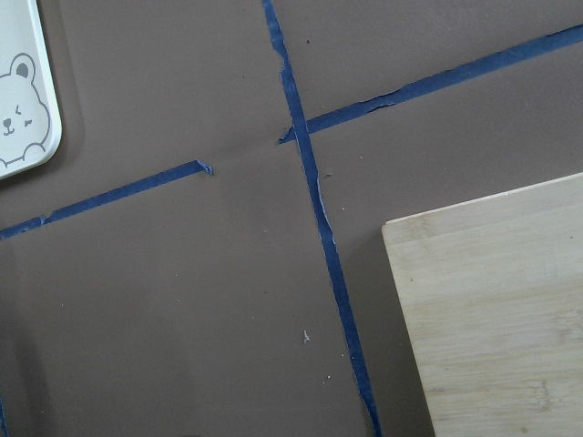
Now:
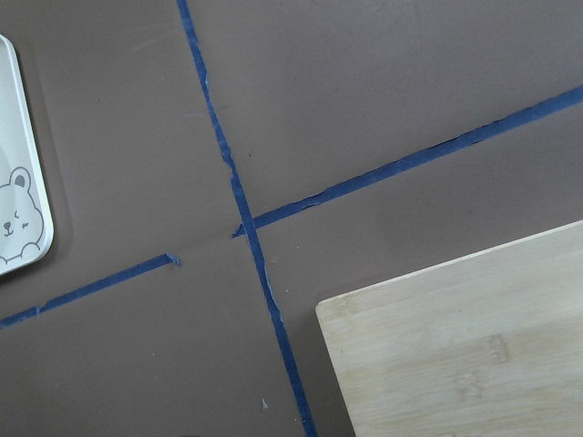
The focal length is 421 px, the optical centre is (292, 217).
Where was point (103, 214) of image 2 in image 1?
[121, 111]
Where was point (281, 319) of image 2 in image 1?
[333, 241]
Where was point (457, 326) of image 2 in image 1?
[564, 256]
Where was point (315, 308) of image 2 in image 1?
[381, 228]
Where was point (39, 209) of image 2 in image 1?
[45, 105]
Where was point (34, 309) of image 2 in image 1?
[37, 219]
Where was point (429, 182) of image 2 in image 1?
[542, 79]
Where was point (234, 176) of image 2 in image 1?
[286, 67]
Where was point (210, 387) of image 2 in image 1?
[243, 315]
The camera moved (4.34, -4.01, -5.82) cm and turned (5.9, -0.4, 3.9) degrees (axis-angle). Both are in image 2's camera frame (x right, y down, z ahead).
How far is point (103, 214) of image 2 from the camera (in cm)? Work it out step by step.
Same point in image 1: (121, 111)
Lens distortion: small
With the camera's turn undone = (121, 111) rotated by (-5.9, 0.4, -3.9) degrees = (122, 168)
Parallax in y = 168 - 214 = -46 px
Pixels from centre = 168 - 217 = -49 px
Depth = (focal length * move down - pixels from centre * move ahead) / parallax = (421 * (-4.01) - (-49) * (-5.82)) / (-46) = (-1688.21 - 285.18) / (-46) = -1973.39 / (-46) = 42.9 cm
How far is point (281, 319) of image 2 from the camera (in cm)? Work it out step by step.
Same point in image 1: (333, 241)
Lens distortion: small
With the camera's turn undone = (333, 241) rotated by (-5.9, 0.4, -3.9) degrees = (339, 282)
Parallax in x = 339 - 281 = 58 px
Pixels from centre = 339 - 292 = 47 px
Depth = (focal length * move right - pixels from centre * move ahead) / parallax = (421 * 4.34 - 47 * (-5.82)) / 58 = (1827.14 - (-273.54)) / 58 = 2100.68 / 58 = 36.2 cm
